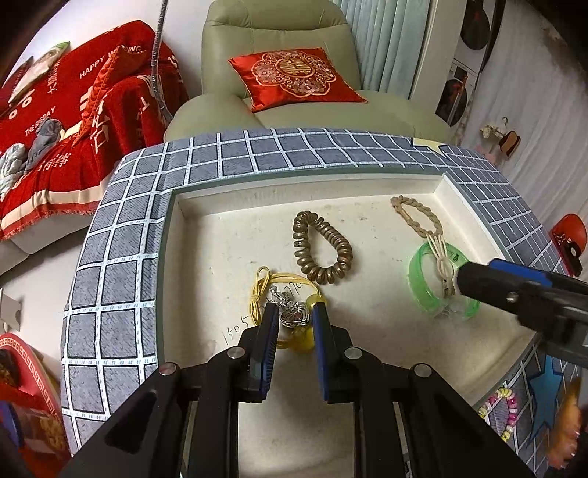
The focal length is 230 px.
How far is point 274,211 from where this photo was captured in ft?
0.63

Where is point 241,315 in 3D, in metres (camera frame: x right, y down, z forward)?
(-0.035, 0.041, 0.138)

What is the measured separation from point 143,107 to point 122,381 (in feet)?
2.27

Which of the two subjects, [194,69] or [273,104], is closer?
[273,104]

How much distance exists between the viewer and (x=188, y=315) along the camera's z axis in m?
0.13

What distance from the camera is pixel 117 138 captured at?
0.46 meters

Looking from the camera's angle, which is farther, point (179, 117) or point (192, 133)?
point (179, 117)

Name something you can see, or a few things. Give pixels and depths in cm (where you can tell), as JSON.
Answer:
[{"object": "red throw", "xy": [74, 110]}, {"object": "silver heart pendant", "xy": [291, 312], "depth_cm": 13.4}, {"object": "pastel bead bracelet", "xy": [499, 411]}, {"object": "yellow cord bracelet", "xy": [262, 290]}]

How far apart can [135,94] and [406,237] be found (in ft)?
2.48

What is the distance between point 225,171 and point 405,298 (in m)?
0.22

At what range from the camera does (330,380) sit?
0.07 metres

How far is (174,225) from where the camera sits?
151 mm

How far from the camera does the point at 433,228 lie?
0.659 feet

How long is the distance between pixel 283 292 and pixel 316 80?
794 mm

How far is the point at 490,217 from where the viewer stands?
0.24 metres

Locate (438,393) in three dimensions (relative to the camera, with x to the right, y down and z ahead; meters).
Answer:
(0.045, 0.046, 0.051)

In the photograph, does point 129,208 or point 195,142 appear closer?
point 129,208

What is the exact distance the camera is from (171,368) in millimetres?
65
